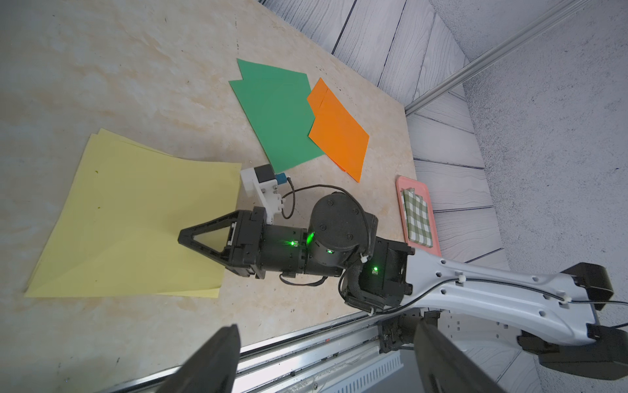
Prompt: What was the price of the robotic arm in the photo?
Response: The price of the robotic arm cannot be determined from the photo.

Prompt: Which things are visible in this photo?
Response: The photo shows a robotic arm with a gripper, yellow, green and orange sheets, a table, metal rails, and a pink object with a checked cloth-like item on it.

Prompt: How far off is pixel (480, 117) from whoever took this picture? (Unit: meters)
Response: 0.767 m

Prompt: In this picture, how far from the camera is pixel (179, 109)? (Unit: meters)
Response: 0.359 m

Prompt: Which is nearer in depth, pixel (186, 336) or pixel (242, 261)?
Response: Pixel (242, 261)

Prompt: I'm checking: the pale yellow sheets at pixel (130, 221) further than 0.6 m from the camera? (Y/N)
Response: N

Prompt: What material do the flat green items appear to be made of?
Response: Paper or thin card.

